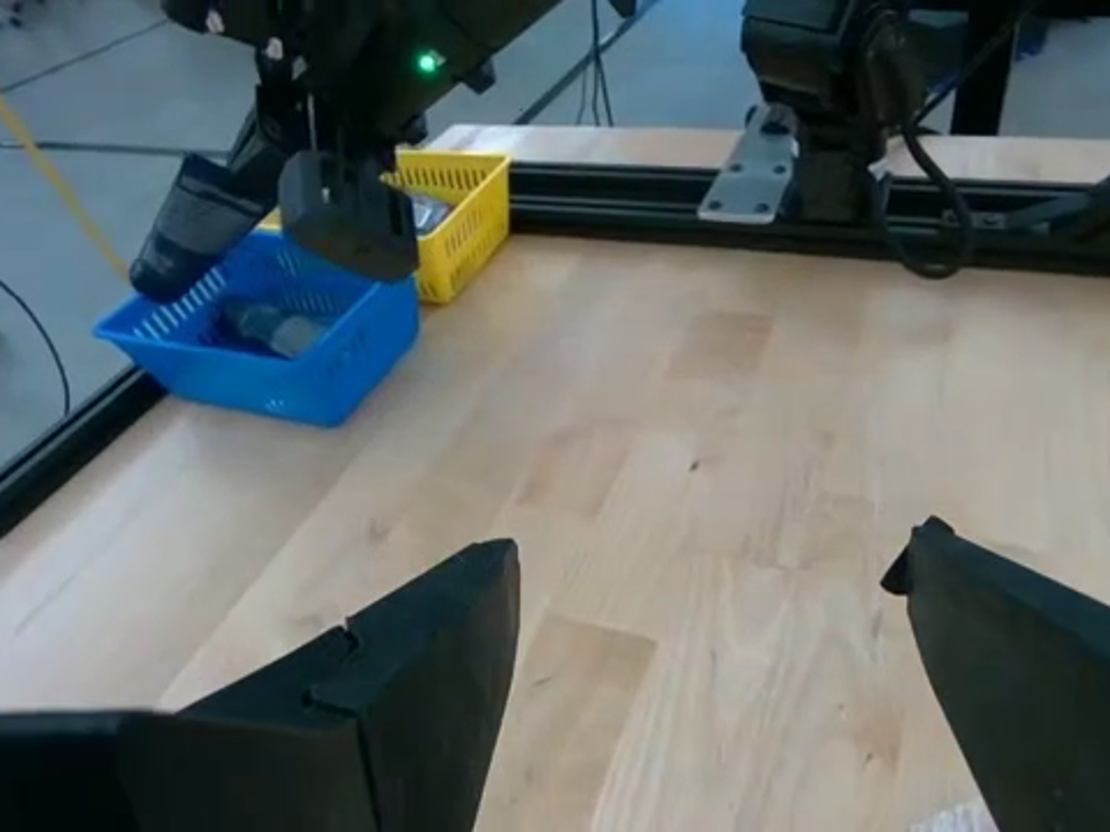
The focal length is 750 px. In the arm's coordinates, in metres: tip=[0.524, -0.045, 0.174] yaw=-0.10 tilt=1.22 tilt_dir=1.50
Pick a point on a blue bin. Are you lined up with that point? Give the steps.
Blue bin: at (306, 389)
Going straight down, the gripper lands: below the picture
Error right in the picture ≈ -0.194 m
Error up in the picture ≈ 0.233 m
Picture right, in the arm's axes = (cos(yaw), sin(yaw)) = (cos(-0.10), sin(-0.10)) = (0.995, -0.100)
Picture up, in the arm's axes = (-sin(yaw), cos(yaw)) = (0.100, 0.995)
Move = error right × picture right + error up × picture up = -0.194 × (0.995, -0.100) + 0.233 × (0.100, 0.995) = (-0.170, 0.251) m
Goal = tip + move = (0.524, -0.045) + (-0.170, 0.251) = (0.354, 0.206) m
Length of the move = √((-0.170)² + 0.251²) = 0.303 m
Lined up (within 0.02 m)? 0.303 ≥ 0.02, so no
